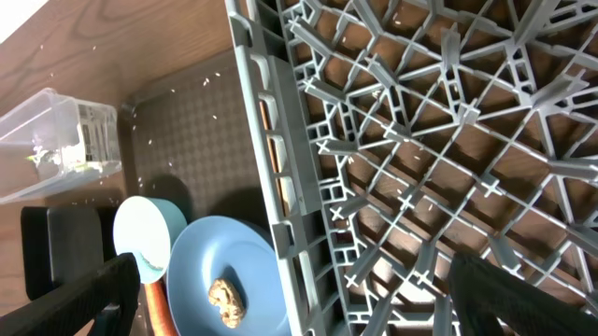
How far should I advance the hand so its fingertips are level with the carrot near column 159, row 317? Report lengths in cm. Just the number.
23.5
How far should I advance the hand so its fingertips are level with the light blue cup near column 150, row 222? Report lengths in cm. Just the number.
28.8
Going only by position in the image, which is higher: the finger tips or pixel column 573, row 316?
the finger tips
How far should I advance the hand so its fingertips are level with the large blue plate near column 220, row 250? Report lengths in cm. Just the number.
24.1
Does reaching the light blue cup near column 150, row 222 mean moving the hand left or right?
left
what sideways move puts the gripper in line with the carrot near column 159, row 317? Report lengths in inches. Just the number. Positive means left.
7.9
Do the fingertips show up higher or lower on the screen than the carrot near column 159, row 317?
higher
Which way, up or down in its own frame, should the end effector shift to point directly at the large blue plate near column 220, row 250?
down
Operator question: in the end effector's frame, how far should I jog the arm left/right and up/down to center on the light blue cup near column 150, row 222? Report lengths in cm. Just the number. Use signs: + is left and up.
[21.1, -18.3]
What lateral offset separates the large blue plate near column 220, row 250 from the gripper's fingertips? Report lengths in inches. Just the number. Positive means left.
3.9
